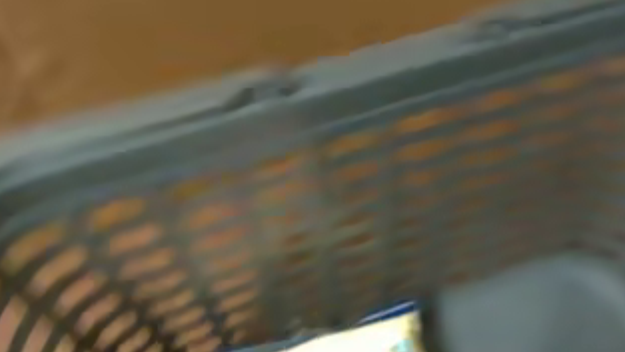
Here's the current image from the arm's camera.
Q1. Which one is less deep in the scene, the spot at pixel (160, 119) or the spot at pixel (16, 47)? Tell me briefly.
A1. The nearer one is the spot at pixel (160, 119).

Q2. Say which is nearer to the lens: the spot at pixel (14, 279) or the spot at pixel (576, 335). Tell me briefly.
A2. Should be the spot at pixel (14, 279).

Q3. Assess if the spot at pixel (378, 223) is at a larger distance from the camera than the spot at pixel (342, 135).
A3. Yes.

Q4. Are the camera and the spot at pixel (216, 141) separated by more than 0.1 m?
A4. Yes.

